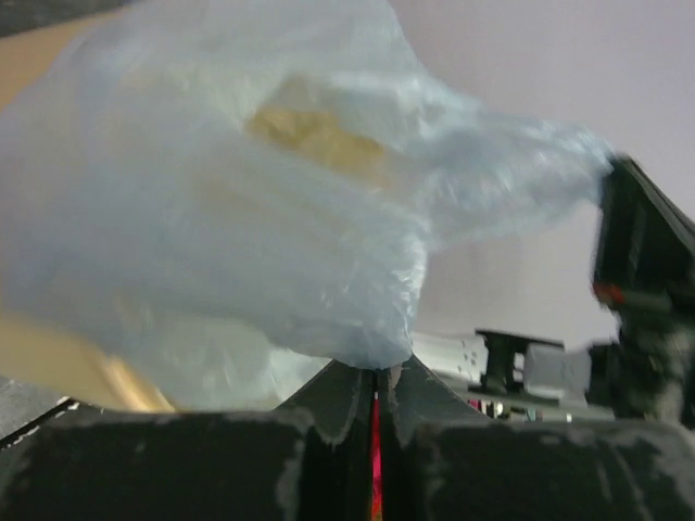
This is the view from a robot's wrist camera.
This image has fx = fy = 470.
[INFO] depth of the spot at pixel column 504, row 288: 774 mm.
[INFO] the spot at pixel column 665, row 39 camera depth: 576 mm.
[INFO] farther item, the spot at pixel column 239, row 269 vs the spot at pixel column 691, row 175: The spot at pixel column 691, row 175.
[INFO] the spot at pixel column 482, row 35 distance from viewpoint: 666 mm.
